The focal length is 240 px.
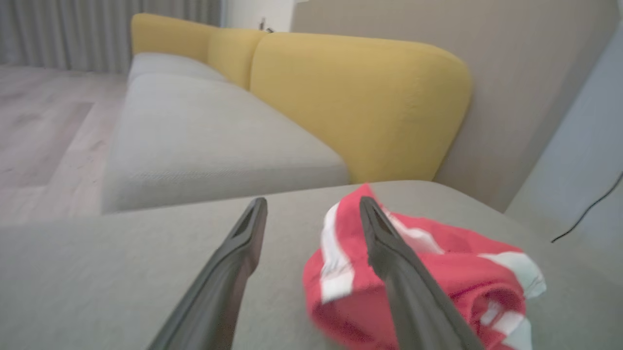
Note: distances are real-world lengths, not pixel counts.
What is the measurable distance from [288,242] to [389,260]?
7.67 inches

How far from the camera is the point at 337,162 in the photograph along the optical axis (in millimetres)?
672

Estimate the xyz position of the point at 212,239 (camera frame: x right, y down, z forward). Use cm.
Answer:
(-10.3, 5.6, 24.6)

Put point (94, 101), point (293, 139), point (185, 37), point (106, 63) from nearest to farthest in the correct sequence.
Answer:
point (293, 139) < point (94, 101) < point (185, 37) < point (106, 63)

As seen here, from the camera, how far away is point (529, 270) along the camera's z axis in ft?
0.64

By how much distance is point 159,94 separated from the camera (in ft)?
2.63

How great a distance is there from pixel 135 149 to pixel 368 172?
57.5 centimetres

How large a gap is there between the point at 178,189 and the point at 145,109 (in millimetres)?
382

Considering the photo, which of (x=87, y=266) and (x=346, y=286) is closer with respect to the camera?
(x=346, y=286)

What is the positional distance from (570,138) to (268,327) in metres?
1.07

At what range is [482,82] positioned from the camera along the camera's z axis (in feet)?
2.32

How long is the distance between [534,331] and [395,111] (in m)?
0.53

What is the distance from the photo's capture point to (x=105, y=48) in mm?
2469

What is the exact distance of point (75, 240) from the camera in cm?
21.2

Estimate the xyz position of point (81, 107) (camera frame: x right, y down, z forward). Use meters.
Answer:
(-1.529, -0.521, 1.509)

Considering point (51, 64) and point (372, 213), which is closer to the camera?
point (372, 213)

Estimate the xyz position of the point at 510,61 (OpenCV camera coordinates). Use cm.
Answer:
(56.1, -35.3, 64.4)

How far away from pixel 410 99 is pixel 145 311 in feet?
2.13

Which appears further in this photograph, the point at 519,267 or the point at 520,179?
the point at 520,179

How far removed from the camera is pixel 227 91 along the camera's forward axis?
104.2 cm

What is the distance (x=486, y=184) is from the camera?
73.3 cm

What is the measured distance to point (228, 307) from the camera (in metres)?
0.06

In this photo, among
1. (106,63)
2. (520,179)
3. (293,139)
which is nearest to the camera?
(293,139)
